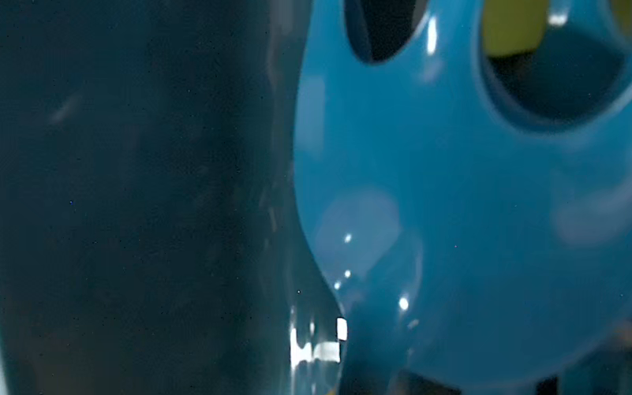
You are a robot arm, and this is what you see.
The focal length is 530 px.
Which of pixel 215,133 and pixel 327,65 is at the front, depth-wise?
Pixel 327,65
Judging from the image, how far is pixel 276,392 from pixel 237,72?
7.2 centimeters
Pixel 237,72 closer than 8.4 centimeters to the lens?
No
